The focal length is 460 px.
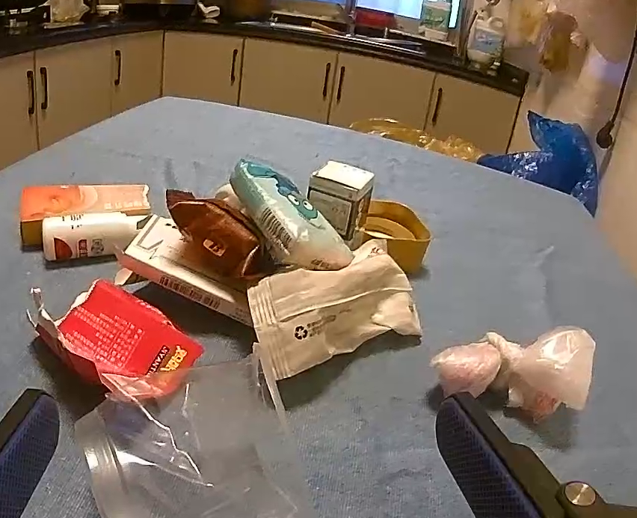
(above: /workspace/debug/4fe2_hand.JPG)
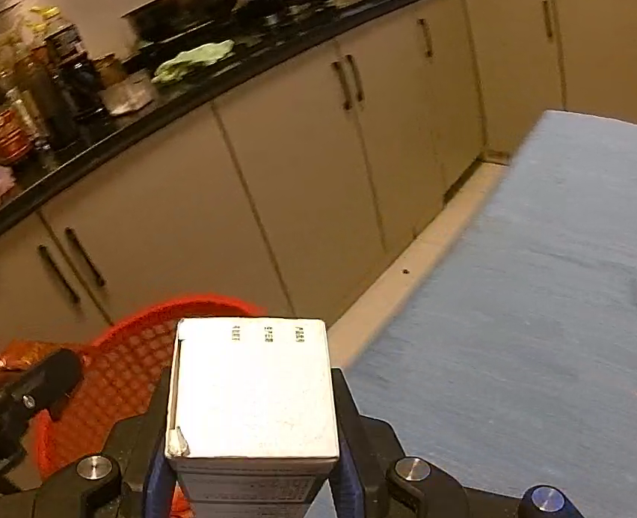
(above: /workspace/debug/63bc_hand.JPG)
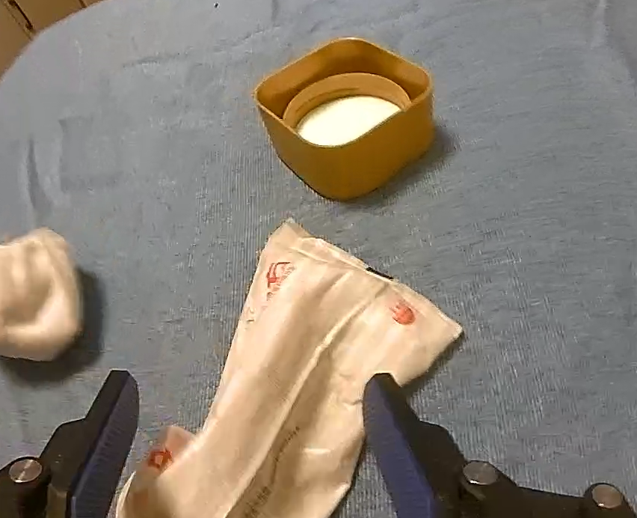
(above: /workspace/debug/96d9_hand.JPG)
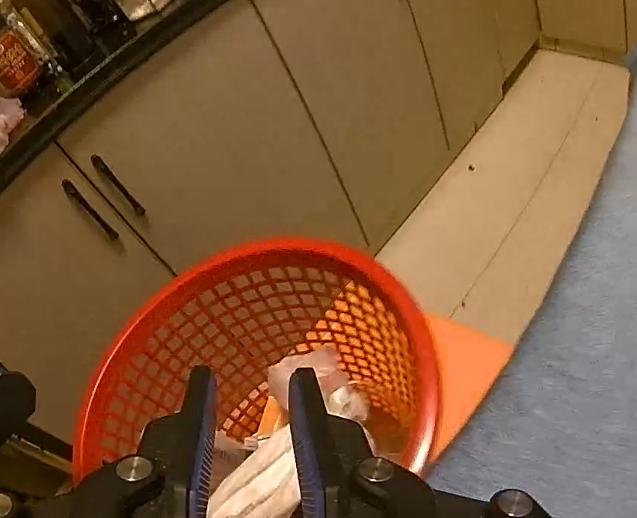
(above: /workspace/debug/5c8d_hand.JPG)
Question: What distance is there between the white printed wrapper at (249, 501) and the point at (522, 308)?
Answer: Going straight from the white printed wrapper at (249, 501) to the point at (522, 308) covers 91.7 centimeters.

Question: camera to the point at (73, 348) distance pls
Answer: The distance between the lens and the point at (73, 348) is 68.0 centimeters.

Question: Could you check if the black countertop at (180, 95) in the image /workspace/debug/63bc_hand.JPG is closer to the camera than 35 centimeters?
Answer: no

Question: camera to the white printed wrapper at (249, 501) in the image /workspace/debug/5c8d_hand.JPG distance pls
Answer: The camera sees the white printed wrapper at (249, 501) in the image /workspace/debug/5c8d_hand.JPG at a depth of 21.2 centimeters.

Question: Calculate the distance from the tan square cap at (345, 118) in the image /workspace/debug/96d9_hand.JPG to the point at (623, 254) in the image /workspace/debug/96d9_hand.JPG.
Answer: The distance separating the tan square cap at (345, 118) in the image /workspace/debug/96d9_hand.JPG and the point at (623, 254) in the image /workspace/debug/96d9_hand.JPG is roughly 13.7 centimeters.

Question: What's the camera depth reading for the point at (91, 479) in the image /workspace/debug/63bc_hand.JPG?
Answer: Seen from the camera, the point at (91, 479) in the image /workspace/debug/63bc_hand.JPG lies at a depth of 6.6 centimeters.

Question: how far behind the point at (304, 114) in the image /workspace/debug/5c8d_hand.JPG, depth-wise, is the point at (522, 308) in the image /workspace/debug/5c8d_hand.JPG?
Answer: Behind the point at (304, 114) in the image /workspace/debug/5c8d_hand.JPG, at a greater camera distance, sits the point at (522, 308) in the image /workspace/debug/5c8d_hand.JPG, by 14.0 centimeters.

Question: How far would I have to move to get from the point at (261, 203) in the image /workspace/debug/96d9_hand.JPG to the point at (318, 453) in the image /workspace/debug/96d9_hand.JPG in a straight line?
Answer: Taking depth into account, the point at (261, 203) in the image /workspace/debug/96d9_hand.JPG and the point at (318, 453) in the image /workspace/debug/96d9_hand.JPG are 11.2 centimeters apart.

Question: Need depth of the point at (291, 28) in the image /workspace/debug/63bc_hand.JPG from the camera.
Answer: The camera depth at the point at (291, 28) in the image /workspace/debug/63bc_hand.JPG is 100.8 centimeters.

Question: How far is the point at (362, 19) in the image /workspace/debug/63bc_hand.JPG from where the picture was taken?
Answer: In camera coordinates, the point at (362, 19) in the image /workspace/debug/63bc_hand.JPG has a depth of 107.8 centimeters.

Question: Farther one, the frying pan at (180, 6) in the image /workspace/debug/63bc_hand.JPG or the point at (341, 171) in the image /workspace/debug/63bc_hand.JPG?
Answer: Ranking the frying pan at (180, 6) in the image /workspace/debug/63bc_hand.JPG and the point at (341, 171) in the image /workspace/debug/63bc_hand.JPG by depth, the farther comes out as the point at (341, 171) in the image /workspace/debug/63bc_hand.JPG.

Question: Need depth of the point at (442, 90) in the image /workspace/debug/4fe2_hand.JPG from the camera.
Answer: The distance from the camera to the point at (442, 90) in the image /workspace/debug/4fe2_hand.JPG is 157.8 centimeters.

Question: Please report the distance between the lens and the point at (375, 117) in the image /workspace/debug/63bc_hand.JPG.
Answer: The point at (375, 117) in the image /workspace/debug/63bc_hand.JPG appears at a camera distance of 121.5 centimeters.

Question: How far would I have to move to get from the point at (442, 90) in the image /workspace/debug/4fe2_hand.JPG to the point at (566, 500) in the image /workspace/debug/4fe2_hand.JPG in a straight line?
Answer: Straight-line distance, the point at (442, 90) in the image /workspace/debug/4fe2_hand.JPG to the point at (566, 500) in the image /workspace/debug/4fe2_hand.JPG: 170.1 centimeters.

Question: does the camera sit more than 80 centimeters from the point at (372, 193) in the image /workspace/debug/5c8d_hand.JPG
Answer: yes

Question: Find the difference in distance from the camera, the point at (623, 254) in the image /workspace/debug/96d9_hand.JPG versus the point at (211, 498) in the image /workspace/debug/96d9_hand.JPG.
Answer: The camera's distance to the point at (623, 254) in the image /workspace/debug/96d9_hand.JPG is greater than its distance to the point at (211, 498) in the image /workspace/debug/96d9_hand.JPG by 4.2 centimeters.

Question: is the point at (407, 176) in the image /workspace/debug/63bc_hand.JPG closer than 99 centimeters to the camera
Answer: no

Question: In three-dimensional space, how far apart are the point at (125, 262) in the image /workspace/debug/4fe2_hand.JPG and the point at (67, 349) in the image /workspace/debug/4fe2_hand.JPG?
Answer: The vector from the point at (125, 262) in the image /workspace/debug/4fe2_hand.JPG to the point at (67, 349) in the image /workspace/debug/4fe2_hand.JPG has a length of 7.4 centimeters.

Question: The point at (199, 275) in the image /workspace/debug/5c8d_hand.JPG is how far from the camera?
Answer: The estimated depth of the point at (199, 275) in the image /workspace/debug/5c8d_hand.JPG from the camera is 28.2 centimeters.

